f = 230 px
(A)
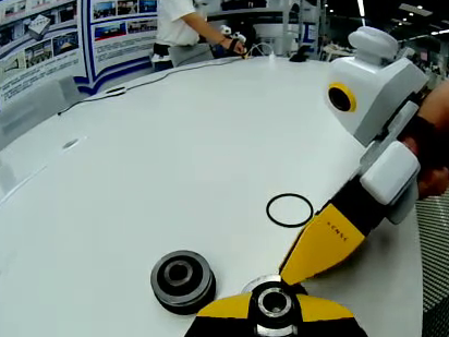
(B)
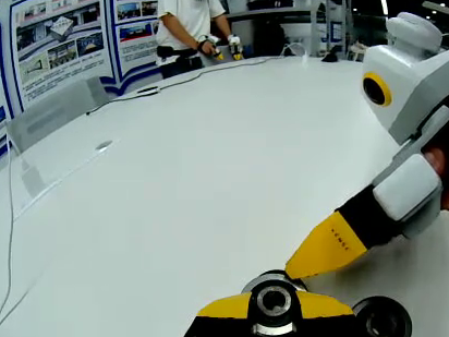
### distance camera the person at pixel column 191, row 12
roughly 129.8cm

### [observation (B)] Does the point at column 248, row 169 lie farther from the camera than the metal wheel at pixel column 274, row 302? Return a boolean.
true

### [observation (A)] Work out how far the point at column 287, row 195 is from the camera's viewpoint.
roughly 21.9cm

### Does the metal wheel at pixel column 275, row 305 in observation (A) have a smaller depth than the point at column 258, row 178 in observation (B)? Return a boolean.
true

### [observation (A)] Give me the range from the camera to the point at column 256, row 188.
roughly 23.5cm

